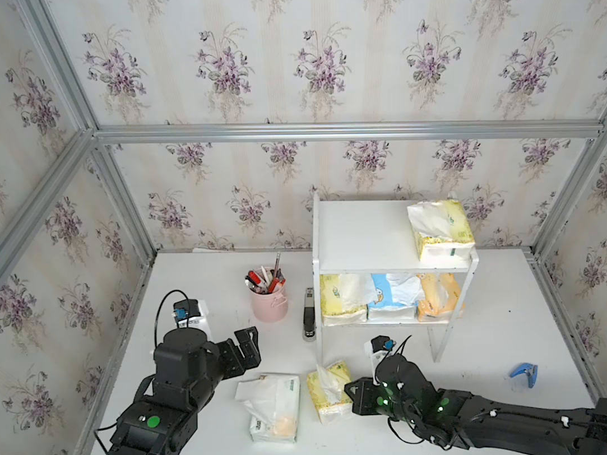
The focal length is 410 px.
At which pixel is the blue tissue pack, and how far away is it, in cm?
(385, 307), 83.5 cm
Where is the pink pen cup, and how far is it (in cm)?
(268, 307), 100.9 cm
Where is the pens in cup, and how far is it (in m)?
(263, 282), 1.023 m
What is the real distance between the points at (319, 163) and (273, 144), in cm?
12.6
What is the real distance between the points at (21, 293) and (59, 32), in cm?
51.4
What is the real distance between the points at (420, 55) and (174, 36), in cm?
50.9
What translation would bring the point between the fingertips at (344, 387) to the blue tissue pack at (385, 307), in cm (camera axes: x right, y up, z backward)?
8.3, 16.5, 1.2
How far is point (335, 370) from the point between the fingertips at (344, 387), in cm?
5.0
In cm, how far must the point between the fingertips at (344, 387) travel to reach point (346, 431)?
10.7
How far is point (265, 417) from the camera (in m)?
0.85
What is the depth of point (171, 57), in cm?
85.7
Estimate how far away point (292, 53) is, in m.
0.86
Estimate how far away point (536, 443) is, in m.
0.51
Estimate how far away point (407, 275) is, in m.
0.86
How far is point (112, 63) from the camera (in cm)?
85.7
